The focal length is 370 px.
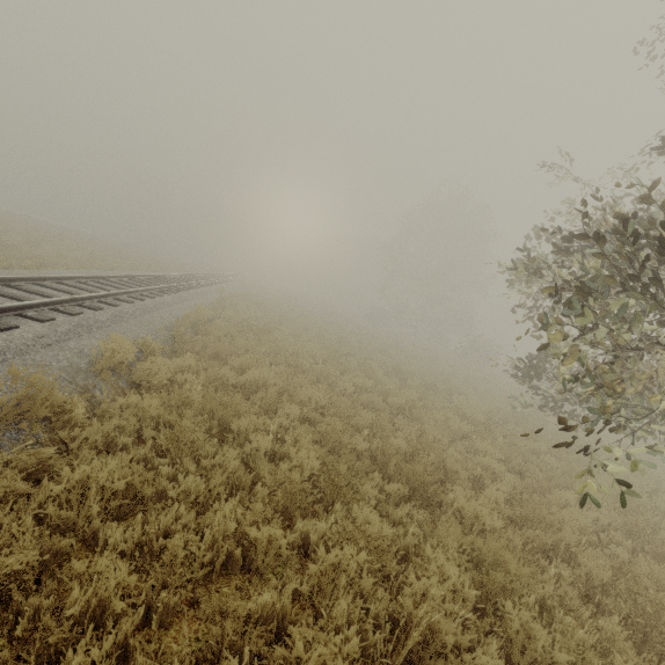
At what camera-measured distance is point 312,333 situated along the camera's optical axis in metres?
20.4

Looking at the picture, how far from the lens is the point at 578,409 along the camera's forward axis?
24.1 m

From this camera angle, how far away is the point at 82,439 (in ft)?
14.9

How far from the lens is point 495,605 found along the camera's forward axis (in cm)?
403

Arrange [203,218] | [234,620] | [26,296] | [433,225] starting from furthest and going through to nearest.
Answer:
[203,218] → [433,225] → [26,296] → [234,620]

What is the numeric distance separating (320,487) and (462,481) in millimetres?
3173

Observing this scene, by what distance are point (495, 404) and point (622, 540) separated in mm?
8766

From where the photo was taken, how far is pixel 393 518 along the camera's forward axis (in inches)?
195

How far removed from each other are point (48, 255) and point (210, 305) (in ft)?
23.5

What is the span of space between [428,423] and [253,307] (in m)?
16.0

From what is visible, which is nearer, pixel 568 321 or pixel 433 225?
pixel 568 321

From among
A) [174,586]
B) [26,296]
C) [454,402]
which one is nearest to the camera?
[174,586]

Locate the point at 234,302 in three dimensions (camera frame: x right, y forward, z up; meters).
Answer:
(-5.95, 22.43, 1.77)

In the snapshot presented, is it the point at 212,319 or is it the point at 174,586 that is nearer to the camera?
the point at 174,586

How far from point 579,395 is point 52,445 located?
8033 millimetres

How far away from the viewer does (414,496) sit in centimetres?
585

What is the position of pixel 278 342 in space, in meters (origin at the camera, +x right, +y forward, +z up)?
(-2.04, 13.93, -0.38)

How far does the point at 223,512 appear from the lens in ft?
12.5

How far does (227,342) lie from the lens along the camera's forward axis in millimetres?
12337

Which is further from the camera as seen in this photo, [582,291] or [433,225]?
[433,225]

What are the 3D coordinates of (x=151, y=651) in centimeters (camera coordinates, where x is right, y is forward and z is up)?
(-133, 268, -234)
